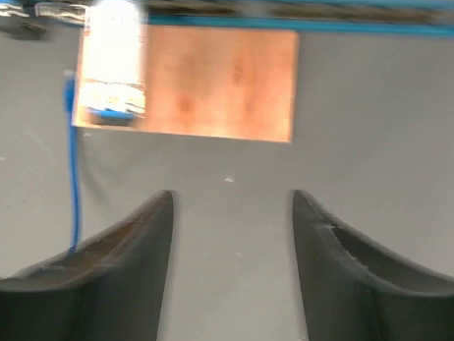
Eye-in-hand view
**Does the wooden board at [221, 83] lie left or right of the jaws?**
left

**Quick check: fingertips to the wooden board, along the approach axis, how far, in cm? Leave out the unit.**
22.5

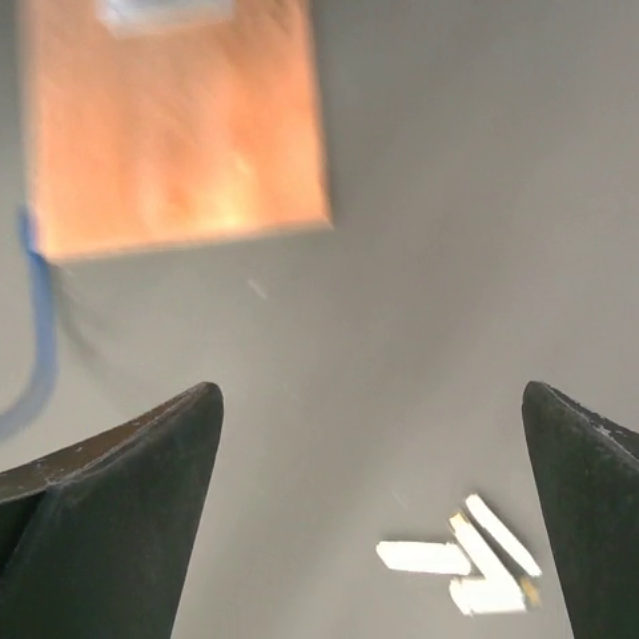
**Does the wooden board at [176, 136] lie left or right of the jaws?**
left

**Quick check: fingertips to the wooden board, along the approach axis, how far, in cm? Leave out the unit.**
28.2

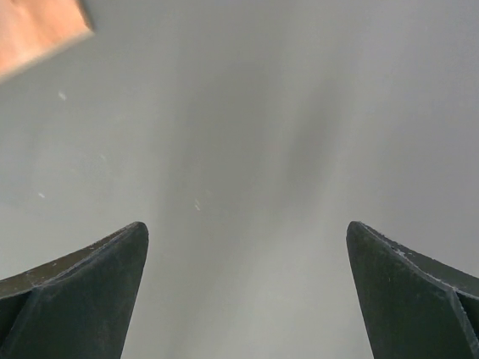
**Does the wooden board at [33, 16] lie left or right of the jaws?**
left

**Quick check: fingertips to the wooden board, along the approach axis, how far, in cm? Leave out the unit.**
26.0

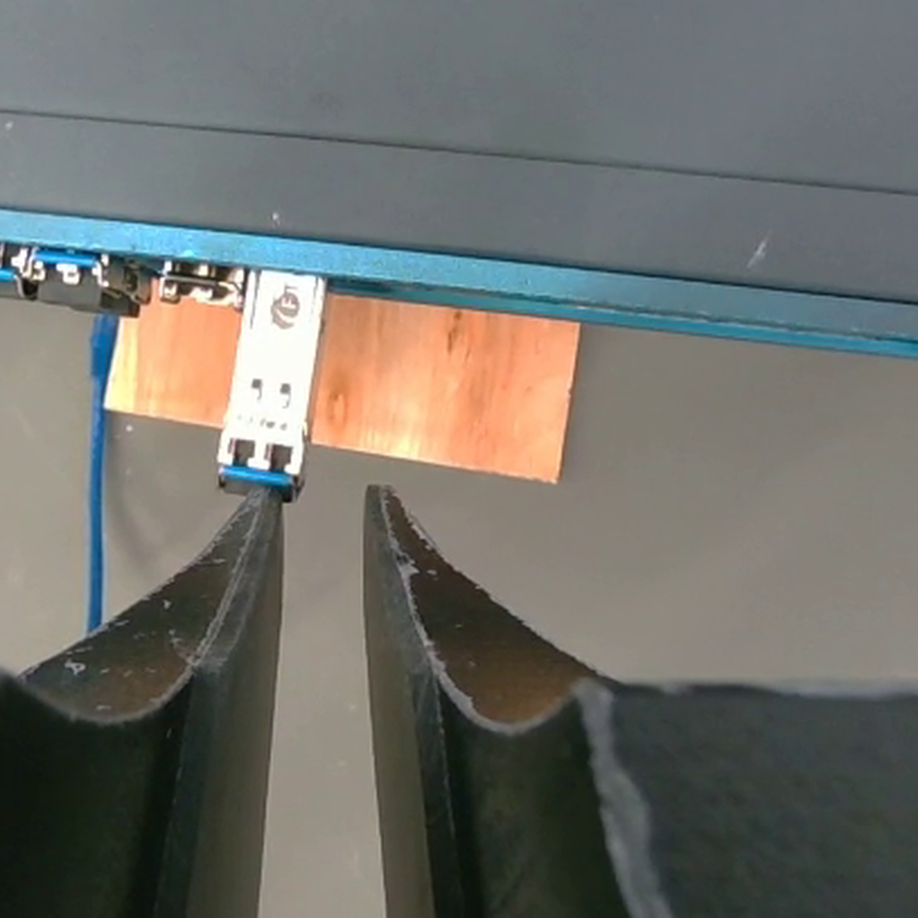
**Does the wooden board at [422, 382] lie left or right of the jaws?**
right

**Quick check: fingertips to the wooden board, along the approach axis, how far, in cm? Leave out the unit.**
19.3

